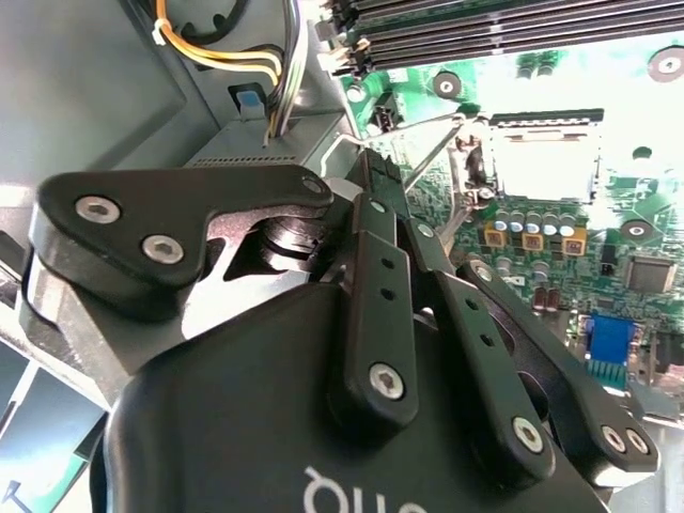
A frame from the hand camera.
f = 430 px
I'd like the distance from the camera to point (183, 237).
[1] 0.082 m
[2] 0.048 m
1

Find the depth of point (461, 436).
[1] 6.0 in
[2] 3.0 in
2

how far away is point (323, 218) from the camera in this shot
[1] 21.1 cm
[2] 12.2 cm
2

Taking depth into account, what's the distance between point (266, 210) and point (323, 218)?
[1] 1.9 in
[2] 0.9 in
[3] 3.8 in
2

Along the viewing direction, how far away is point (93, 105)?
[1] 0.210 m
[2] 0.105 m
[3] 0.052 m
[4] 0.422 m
1

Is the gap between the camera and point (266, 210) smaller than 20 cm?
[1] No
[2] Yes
2

